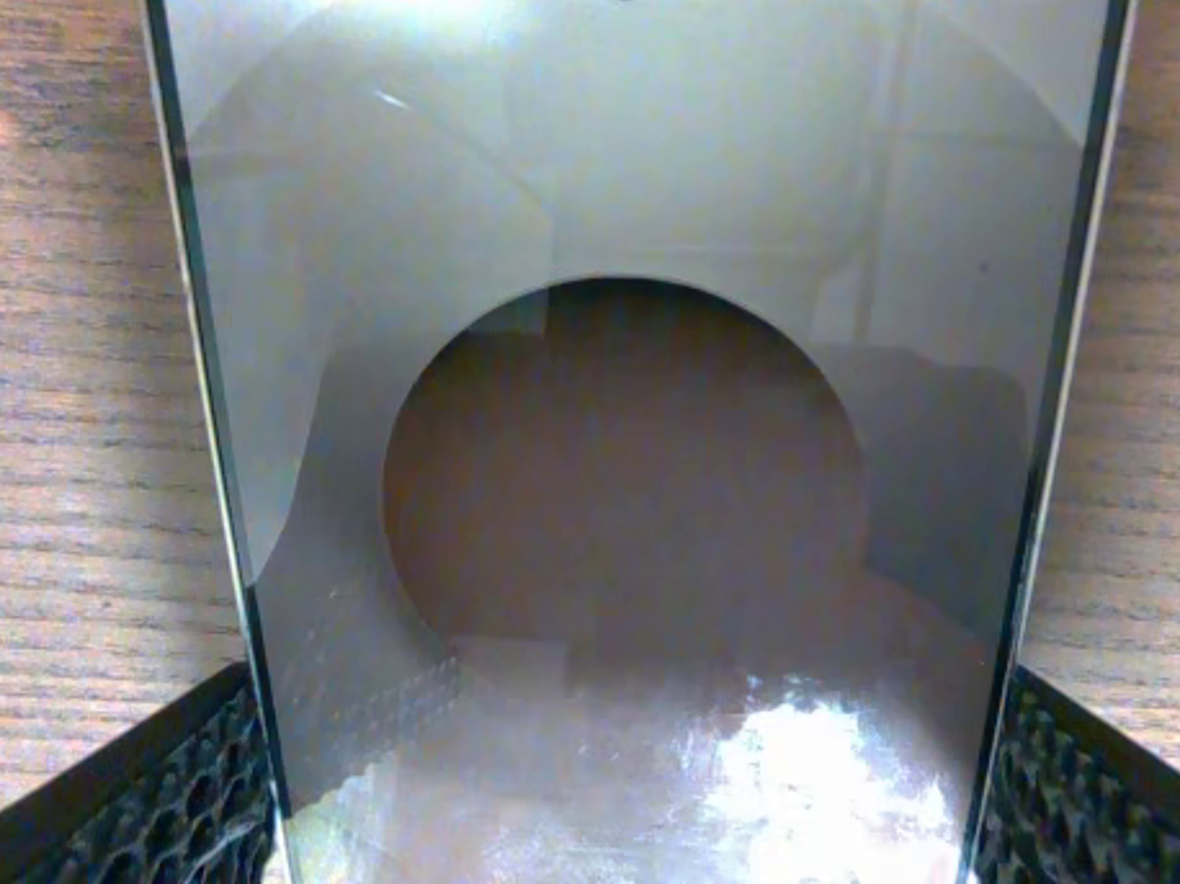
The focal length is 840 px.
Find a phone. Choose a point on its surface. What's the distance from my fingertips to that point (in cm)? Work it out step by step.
Where the fingertips would meet: pixel (620, 717), depth ≈ 9.5 cm
Phone: pixel (637, 215), depth ≈ 7.3 cm
Forward = object depth - fingertip depth = 7.3 - 9.5 = -2.2 cm
Right of the fingertips ≈ 0.2 cm
Down from the fingertips ≈ -5.2 cm
Distance = √(forward² + right² + down²) = √((-2.2)² + 0.2² + (-5.2)²) = 5.6 cm
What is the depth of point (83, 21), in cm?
7.3
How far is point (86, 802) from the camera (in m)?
0.07
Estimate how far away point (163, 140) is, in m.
0.07
